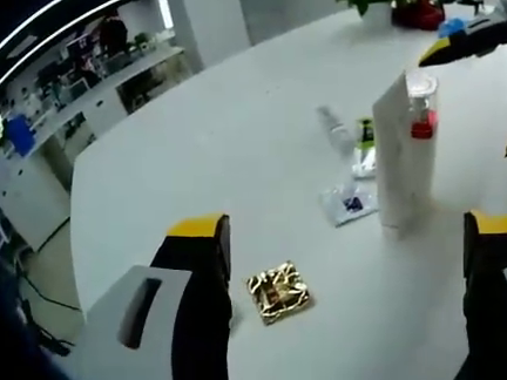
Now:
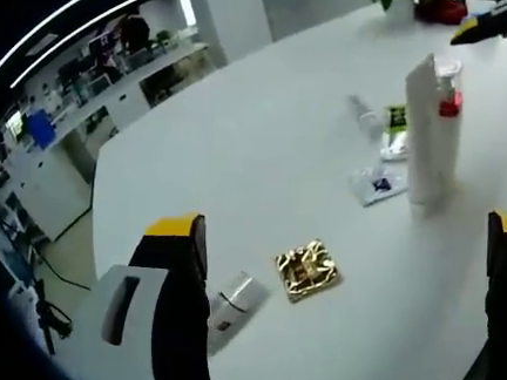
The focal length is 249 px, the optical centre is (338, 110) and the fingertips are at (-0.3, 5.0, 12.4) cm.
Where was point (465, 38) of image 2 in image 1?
[436, 59]
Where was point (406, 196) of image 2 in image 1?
[378, 218]
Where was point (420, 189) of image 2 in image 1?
[392, 212]
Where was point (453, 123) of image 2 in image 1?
[427, 144]
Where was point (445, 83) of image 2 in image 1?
[418, 104]
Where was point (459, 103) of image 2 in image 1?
[433, 123]
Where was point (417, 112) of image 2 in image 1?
[387, 135]
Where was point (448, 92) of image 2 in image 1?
[422, 112]
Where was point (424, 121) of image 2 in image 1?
[394, 144]
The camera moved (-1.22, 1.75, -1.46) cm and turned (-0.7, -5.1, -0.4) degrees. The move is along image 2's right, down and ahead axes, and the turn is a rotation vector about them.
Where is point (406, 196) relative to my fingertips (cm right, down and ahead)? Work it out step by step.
In image 1: (378, 218)
Lens distortion: too large to triangulate
Depth: about 29.8 cm
Right of the camera: about 8.7 cm
Down from the camera: about 11.0 cm
From the fingertips = (right, down, depth) - fingertips = (8.7, 11.0, 29.8) - (-0.3, 5.0, 12.4) = (9.0, 6.0, 17.4) cm
Between the fingers? no
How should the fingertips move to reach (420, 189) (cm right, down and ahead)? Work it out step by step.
In image 1: (392, 212)
Lens distortion: too large to triangulate
Depth: about 23.5 cm
Right of the camera: about 8.4 cm
Down from the camera: about 8.0 cm
From the fingertips = (right, down, depth) - fingertips = (8.4, 8.0, 23.5) - (-0.3, 5.0, 12.4) = (8.7, 3.0, 11.1) cm
Between the fingers? no
